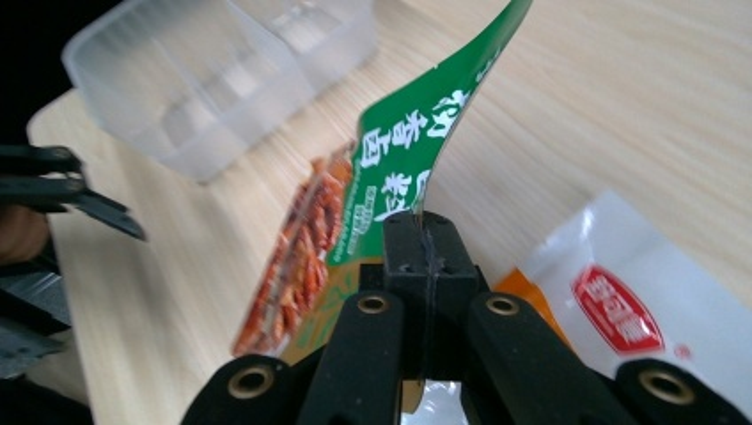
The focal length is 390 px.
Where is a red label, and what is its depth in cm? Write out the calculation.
Position in the image: (618, 314)
Opposite edges: (598, 330), (638, 298)
Size in pixels = sqrt((638 - 598)**2 + (330 - 298)**2) = 51 px
Actual size ~ 2.1 cm
Distance from the camera = focal length * actual size / size in pixels = 390 * 2.1 / 51 = 16.1 cm
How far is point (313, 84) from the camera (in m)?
0.335
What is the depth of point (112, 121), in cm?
29.3
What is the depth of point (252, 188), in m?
0.324
